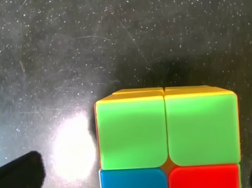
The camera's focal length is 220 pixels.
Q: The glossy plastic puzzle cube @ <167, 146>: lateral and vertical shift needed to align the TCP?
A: right 0.7 cm; up 1.9 cm
